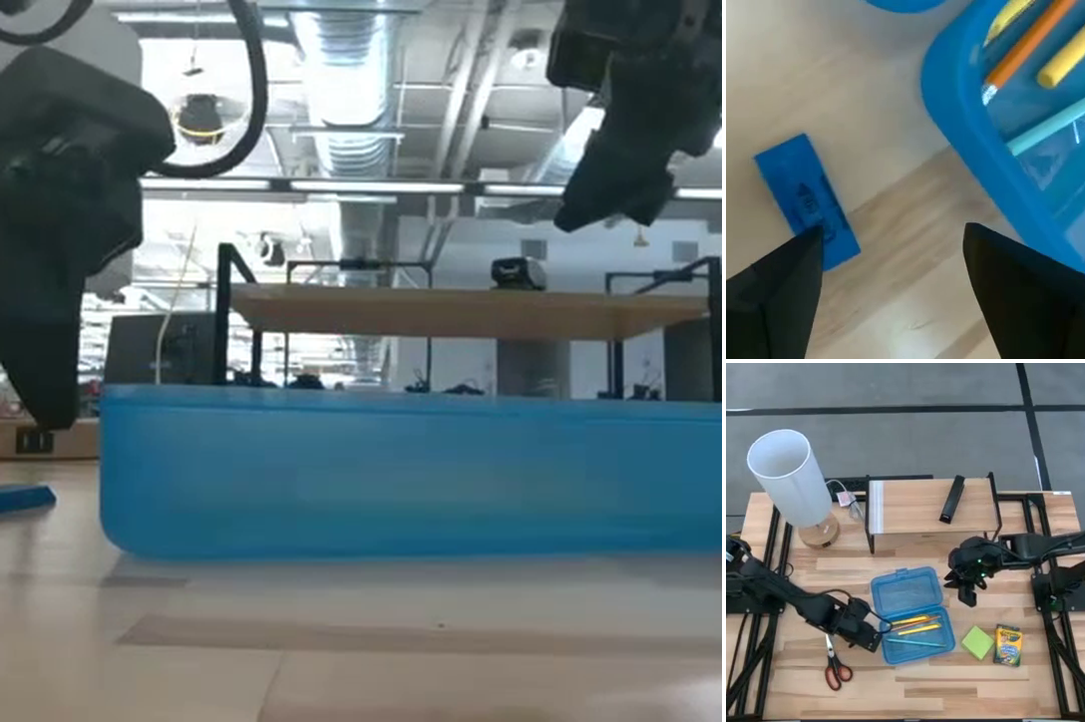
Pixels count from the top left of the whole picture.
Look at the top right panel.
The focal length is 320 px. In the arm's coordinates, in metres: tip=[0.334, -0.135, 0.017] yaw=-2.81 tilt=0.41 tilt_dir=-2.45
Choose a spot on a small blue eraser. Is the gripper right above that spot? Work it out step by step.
Small blue eraser: at (803, 204)
Spot straight below the gripper: (863, 215)
Gap right in the image ≈ -0.026 m
Gap up in the image ≈ 0.009 m
Image right, in the arm's axes = (cos(yaw), sin(yaw)) = (cos(-2.81), sin(-2.81)) = (-0.946, -0.326)
Image up, in the arm's axes = (-sin(yaw), cos(yaw)) = (0.326, -0.946)
Move = gap right · image right + gap up · image up = -0.026 · (-0.946, -0.326) + 0.009 · (0.326, -0.946) = (0.028, 0.000) m
Goal = tip + move = (0.334, -0.135) + (0.028, 0.000) = (0.362, -0.135) m
Length of the move = √(0.028² + 0.000²) = 0.028 m
Lined up (within 0.02 m)? 0.028 ≥ 0.02, so no
